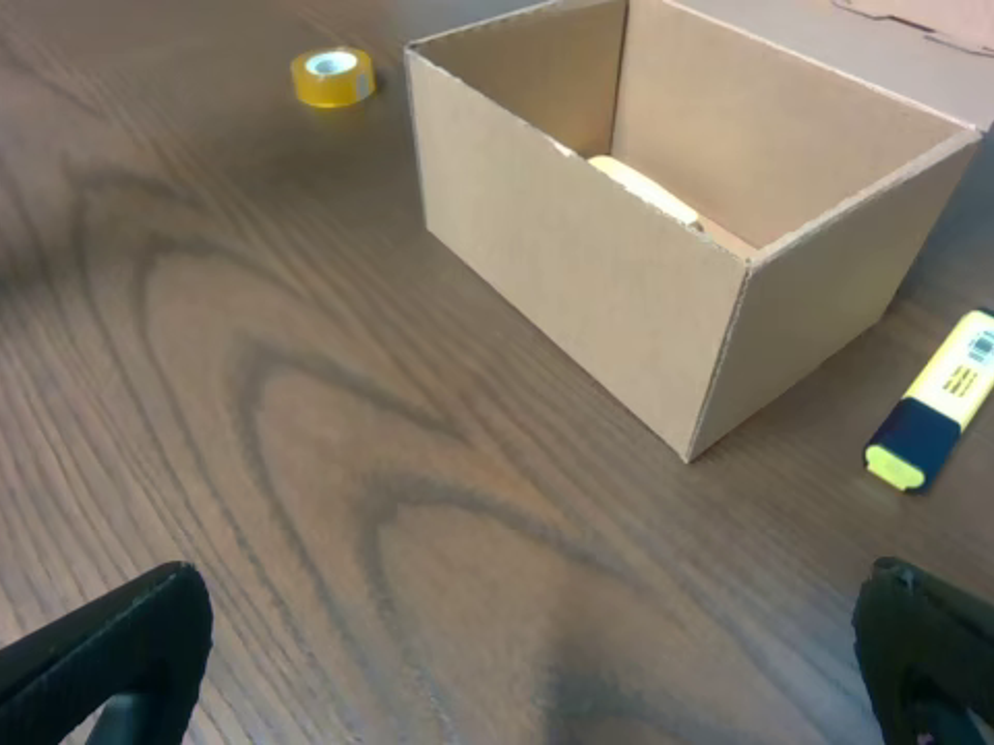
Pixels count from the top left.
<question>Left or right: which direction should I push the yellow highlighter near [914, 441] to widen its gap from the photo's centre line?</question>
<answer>Right.</answer>
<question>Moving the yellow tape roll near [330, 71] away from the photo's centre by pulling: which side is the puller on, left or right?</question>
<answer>Left.</answer>
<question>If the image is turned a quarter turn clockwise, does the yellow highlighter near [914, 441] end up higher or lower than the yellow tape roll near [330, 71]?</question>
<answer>Lower.</answer>
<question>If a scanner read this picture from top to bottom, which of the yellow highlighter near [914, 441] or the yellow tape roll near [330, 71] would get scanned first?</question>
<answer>The yellow tape roll.</answer>
